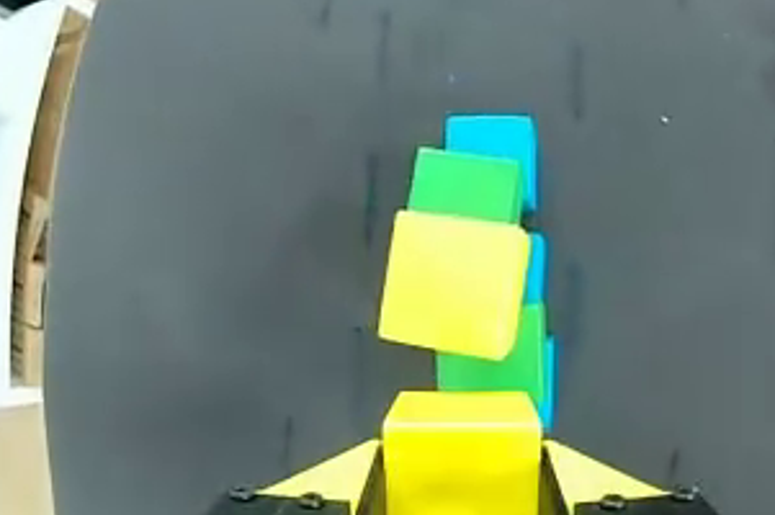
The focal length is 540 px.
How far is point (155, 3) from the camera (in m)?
0.260
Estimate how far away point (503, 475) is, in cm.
10.0
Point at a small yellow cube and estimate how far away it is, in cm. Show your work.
Location: (454, 281)
Opposite edges: (444, 352), (464, 219)
Size in pixels = √((464 − 444)² + (352 − 219)²) = 134 px
Real size ≈ 3.1 cm
Distance = focal length × real size / size in pixels = 540 × 3.1 / 134 = 12.5 cm
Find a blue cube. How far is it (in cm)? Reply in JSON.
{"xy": [472, 135], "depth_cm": 18.6}
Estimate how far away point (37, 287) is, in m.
1.077
